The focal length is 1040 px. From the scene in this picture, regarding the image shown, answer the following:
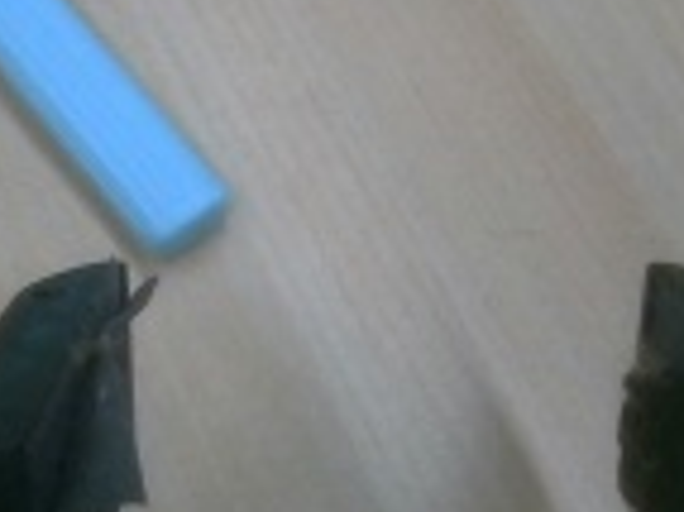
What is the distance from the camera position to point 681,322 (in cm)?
9.2

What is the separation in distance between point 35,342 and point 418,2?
85mm

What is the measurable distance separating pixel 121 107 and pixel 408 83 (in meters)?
0.039

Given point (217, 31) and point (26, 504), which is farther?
point (217, 31)

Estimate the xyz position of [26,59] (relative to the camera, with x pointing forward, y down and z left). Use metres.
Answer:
(0.130, -0.025, 0.040)

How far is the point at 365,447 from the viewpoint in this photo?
12.3cm

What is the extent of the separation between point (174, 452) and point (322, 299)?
2.6 cm

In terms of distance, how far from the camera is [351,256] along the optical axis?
13.2cm

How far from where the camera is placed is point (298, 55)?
142 millimetres

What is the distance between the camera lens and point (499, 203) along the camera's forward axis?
0.137m

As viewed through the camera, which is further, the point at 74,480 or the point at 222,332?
the point at 222,332

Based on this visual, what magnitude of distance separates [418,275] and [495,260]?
0.010 metres

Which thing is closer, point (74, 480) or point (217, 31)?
point (74, 480)

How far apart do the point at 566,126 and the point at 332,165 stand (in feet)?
0.107

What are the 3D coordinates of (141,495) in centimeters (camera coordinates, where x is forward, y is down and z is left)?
(11.7, 2.7, 2.3)

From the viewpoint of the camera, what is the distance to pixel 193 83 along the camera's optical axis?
0.139m

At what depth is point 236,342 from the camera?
12.6cm

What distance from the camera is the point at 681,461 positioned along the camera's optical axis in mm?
89

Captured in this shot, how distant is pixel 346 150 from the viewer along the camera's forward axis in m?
0.137

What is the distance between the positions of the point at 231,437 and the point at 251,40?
5.5 centimetres

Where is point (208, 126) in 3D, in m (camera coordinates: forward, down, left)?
(0.136, -0.017, 0.018)
